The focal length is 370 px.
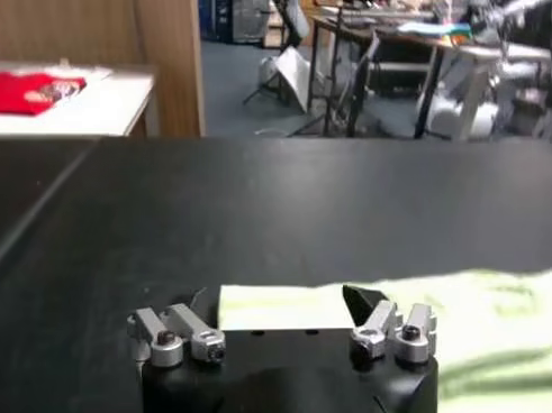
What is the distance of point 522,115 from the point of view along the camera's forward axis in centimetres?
299.4

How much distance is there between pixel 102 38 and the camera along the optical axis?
1252 millimetres

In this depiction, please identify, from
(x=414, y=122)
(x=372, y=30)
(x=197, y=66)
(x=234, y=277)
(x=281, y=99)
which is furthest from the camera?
(x=281, y=99)

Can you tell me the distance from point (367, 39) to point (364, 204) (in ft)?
6.33

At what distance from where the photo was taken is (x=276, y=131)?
9.365 ft

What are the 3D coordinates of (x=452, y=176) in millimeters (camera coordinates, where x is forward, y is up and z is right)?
(560, 44, 264)

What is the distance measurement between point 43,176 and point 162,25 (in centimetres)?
75.9

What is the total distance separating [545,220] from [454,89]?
2.83m

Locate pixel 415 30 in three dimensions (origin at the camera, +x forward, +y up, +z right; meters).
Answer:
(1.843, 0.868, 0.688)

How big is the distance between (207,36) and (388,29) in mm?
5250

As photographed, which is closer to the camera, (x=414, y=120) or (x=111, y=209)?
(x=111, y=209)

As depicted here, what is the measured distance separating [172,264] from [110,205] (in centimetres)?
14.1

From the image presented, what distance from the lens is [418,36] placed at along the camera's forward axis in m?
1.82

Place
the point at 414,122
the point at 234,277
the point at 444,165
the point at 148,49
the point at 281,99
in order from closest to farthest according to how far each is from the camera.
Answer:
the point at 234,277 < the point at 444,165 < the point at 148,49 < the point at 414,122 < the point at 281,99

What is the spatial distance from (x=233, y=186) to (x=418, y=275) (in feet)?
0.84

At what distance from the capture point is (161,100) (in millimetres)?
1194

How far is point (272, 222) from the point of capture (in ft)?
1.44

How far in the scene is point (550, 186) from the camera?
0.55 meters

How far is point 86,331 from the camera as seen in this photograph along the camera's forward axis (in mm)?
289

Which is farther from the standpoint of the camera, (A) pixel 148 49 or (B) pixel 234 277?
(A) pixel 148 49

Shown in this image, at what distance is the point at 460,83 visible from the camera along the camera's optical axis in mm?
2986

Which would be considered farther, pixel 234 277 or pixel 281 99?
pixel 281 99

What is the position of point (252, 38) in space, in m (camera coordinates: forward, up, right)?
(5.807, 2.646, -0.376)
